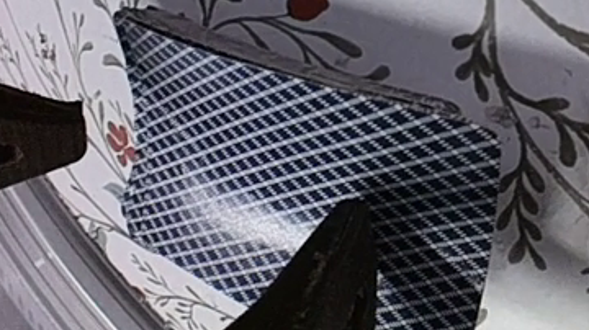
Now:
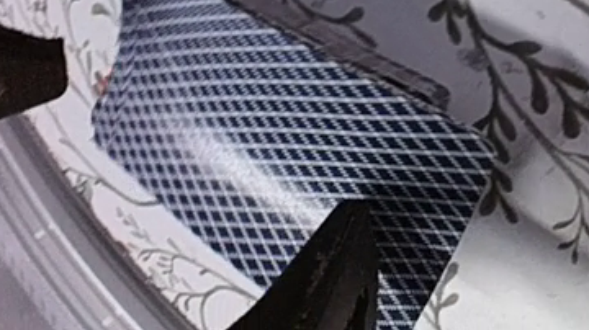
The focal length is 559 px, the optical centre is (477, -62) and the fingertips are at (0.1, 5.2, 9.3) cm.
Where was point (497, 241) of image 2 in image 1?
[527, 287]
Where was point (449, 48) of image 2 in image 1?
[477, 105]
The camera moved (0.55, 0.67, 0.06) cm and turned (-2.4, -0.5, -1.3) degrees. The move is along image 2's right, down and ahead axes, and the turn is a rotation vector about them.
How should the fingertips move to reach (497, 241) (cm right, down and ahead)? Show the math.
In image 1: (527, 287)
Lens distortion: too large to triangulate
Depth ≈ 10.3 cm
Right of the camera ≈ 0.4 cm
Down from the camera ≈ 6.2 cm
Offset = (right, down, depth) − fingertips = (0.4, 6.2, 10.3) − (0.1, 5.2, 9.3) = (0.3, 1.0, 1.0) cm
Between the fingers? maybe
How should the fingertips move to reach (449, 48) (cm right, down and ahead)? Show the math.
In image 1: (477, 105)
Lens distortion: too large to triangulate
Depth ≈ 10.2 cm
Right of the camera = (x − centre x) × depth ÷ focal length = (449 − 477) × 10.2 ÷ 559 = -0.5 cm
Down from the camera = (y − centre y) × depth ÷ focal length = (48 − (-62)) × 10.2 ÷ 559 = 2.0 cm
Offset = (right, down, depth) − fingertips = (-0.5, 2.0, 10.2) − (0.1, 5.2, 9.3) = (-0.6, -3.2, 0.9) cm
Between the fingers? no
